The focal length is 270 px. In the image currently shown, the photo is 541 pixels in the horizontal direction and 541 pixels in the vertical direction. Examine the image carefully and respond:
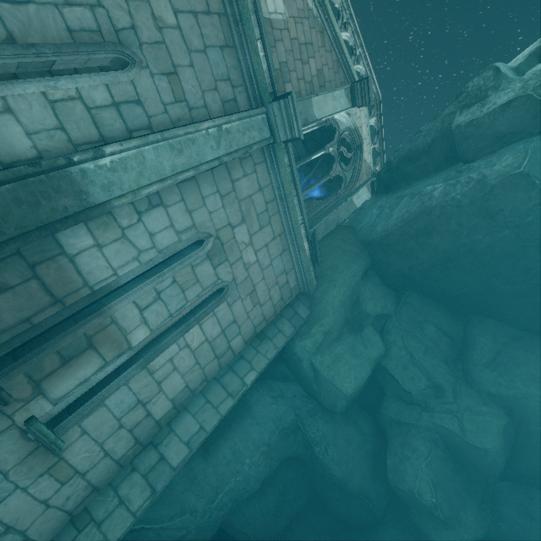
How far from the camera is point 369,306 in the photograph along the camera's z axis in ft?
21.3

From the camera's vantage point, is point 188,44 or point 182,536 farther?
point 182,536

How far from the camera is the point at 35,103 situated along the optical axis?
8.95 feet

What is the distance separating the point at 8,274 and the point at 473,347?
27.1ft

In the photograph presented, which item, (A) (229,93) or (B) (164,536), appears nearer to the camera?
(A) (229,93)

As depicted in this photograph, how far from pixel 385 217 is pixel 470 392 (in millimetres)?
4469

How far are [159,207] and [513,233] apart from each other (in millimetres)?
5850

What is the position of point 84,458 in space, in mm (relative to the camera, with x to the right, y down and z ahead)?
(-2398, 2431, 3496)

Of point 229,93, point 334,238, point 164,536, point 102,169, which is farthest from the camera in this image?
point 334,238

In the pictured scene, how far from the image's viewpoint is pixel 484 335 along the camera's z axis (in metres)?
6.34

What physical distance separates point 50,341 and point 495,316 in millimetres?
8634

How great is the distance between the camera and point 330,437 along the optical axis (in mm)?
6031

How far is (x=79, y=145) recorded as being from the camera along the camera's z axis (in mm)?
3035

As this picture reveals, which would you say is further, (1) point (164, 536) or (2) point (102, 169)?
(1) point (164, 536)

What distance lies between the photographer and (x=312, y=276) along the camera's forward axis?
261 inches

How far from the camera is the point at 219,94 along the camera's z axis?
4277 millimetres

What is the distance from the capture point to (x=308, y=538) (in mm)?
7473

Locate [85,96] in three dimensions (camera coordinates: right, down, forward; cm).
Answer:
(-206, -194, 302)

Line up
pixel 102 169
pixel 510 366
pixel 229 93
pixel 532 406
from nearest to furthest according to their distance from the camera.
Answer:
pixel 102 169 < pixel 229 93 < pixel 532 406 < pixel 510 366

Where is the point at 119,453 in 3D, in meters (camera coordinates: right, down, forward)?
(-2.13, 2.59, 3.83)

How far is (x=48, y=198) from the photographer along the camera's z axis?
2.47 meters

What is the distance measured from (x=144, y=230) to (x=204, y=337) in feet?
6.71

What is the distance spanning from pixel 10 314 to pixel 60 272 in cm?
59
